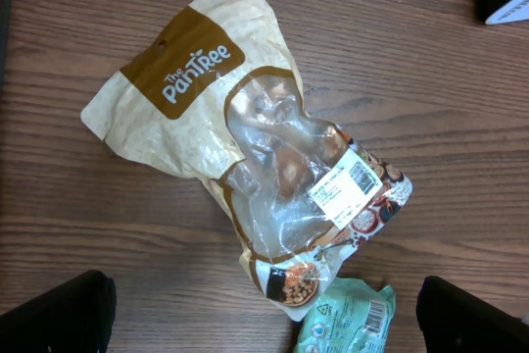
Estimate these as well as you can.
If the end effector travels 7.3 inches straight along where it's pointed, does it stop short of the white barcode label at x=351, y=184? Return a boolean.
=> false
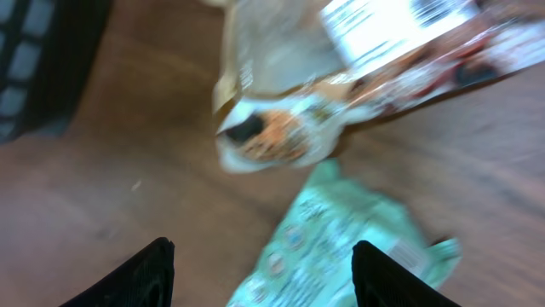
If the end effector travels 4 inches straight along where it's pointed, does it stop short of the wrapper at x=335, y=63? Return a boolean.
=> false
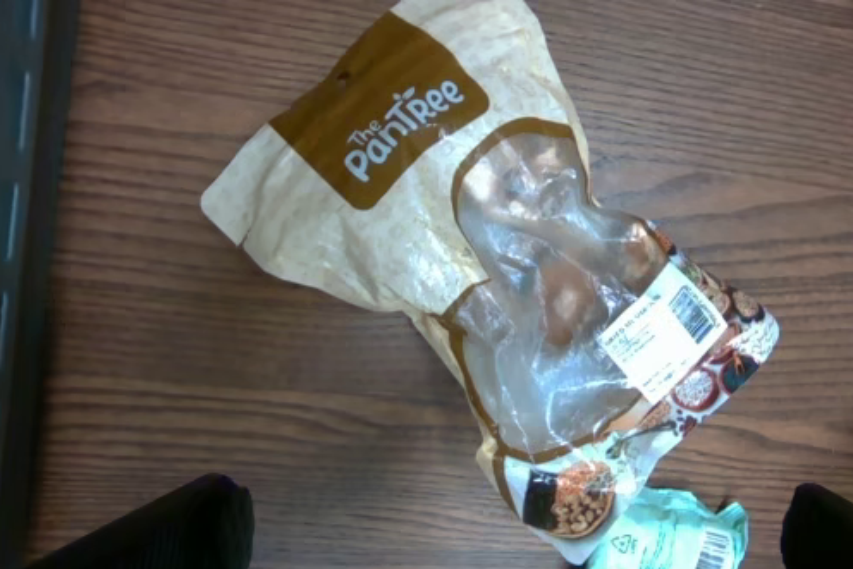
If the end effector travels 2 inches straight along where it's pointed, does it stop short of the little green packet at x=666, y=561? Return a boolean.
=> true
